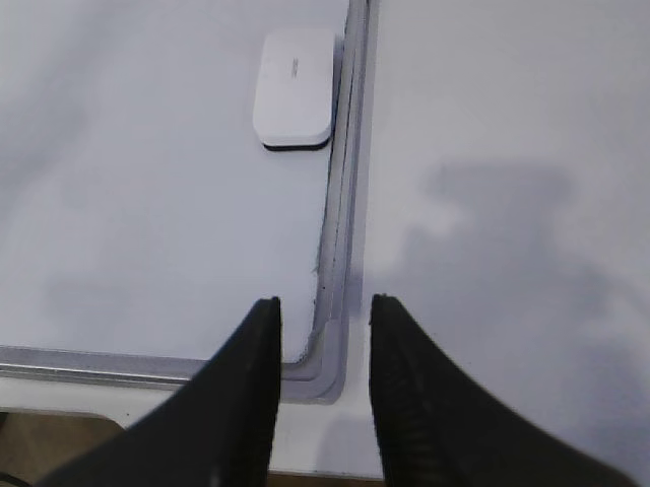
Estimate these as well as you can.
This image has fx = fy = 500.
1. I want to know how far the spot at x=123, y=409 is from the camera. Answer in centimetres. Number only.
30.1
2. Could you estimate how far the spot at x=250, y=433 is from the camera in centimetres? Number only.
7.9
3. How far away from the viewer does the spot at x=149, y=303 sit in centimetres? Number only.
33.5
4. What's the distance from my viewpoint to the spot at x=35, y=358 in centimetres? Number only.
31.4
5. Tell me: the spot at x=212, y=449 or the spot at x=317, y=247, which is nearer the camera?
spot at x=212, y=449
